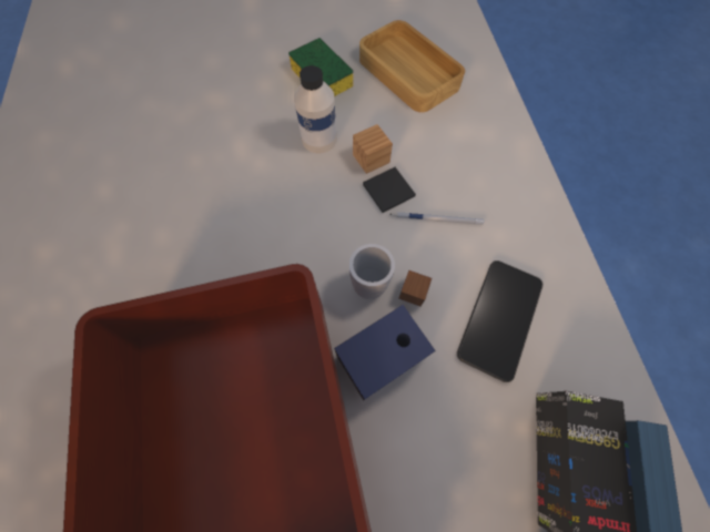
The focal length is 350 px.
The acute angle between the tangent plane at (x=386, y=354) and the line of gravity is 90°.
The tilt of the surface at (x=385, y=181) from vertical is 90°.
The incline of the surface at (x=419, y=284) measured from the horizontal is 0°.
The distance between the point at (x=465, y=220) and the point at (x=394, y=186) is 11.4 cm.
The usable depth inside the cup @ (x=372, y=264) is 6.1 cm.
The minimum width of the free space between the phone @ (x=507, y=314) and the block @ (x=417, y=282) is 6.2 cm.
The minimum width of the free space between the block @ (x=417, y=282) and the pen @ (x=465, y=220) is 9.1 cm.
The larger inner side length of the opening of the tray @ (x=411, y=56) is 16.2 cm.
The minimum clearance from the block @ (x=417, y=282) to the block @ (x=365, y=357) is 2.6 cm.
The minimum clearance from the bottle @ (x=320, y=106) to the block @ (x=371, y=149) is 3.3 cm.
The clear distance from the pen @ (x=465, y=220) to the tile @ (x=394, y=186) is 0.7 cm.
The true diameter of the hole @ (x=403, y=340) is 1.6 cm.
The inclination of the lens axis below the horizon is 68°.
